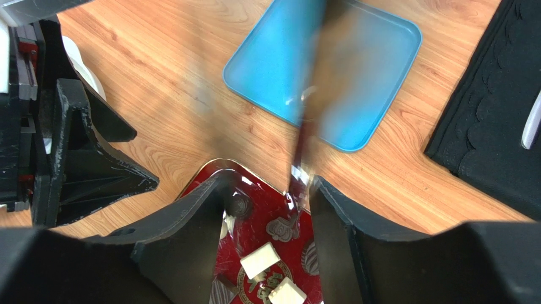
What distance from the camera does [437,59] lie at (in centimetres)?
32.8

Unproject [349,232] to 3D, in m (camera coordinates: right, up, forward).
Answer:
(0.023, -0.022, 0.075)

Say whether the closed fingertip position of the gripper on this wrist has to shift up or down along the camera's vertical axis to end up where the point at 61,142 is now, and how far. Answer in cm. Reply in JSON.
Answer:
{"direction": "up", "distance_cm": 2.2}

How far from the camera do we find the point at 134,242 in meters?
0.057

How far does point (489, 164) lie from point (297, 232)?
0.209m

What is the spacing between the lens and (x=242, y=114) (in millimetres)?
320

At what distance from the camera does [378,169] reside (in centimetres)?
29.6

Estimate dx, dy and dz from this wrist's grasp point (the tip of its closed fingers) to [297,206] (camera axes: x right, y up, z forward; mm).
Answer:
(33, -41, 137)

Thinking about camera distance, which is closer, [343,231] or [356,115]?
[343,231]

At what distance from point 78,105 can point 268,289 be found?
22.7 centimetres

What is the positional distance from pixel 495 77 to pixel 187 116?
358 millimetres

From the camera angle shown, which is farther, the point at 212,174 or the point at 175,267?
the point at 212,174

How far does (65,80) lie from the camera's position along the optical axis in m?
0.136

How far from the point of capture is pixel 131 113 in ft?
1.070

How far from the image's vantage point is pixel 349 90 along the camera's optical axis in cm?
31.9

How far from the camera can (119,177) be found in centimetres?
19.7

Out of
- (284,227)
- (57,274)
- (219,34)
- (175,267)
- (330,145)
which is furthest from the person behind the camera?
(219,34)

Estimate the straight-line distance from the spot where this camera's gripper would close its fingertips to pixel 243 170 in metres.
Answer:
0.151

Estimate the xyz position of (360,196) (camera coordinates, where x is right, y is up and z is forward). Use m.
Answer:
(0.099, -0.049, 0.289)

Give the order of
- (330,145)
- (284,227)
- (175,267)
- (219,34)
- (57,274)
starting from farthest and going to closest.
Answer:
1. (219,34)
2. (330,145)
3. (284,227)
4. (175,267)
5. (57,274)

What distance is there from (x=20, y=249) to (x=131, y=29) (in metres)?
0.397

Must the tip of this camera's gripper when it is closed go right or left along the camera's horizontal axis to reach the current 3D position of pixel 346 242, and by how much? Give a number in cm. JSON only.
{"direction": "right", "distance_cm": 2.3}

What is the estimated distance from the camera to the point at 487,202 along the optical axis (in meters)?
0.282

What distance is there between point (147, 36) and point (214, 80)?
0.372ft

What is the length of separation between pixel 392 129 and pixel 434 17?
166 mm

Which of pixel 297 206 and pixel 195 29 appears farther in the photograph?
pixel 195 29

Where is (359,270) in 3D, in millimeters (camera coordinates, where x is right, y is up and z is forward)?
(23, -29, 66)
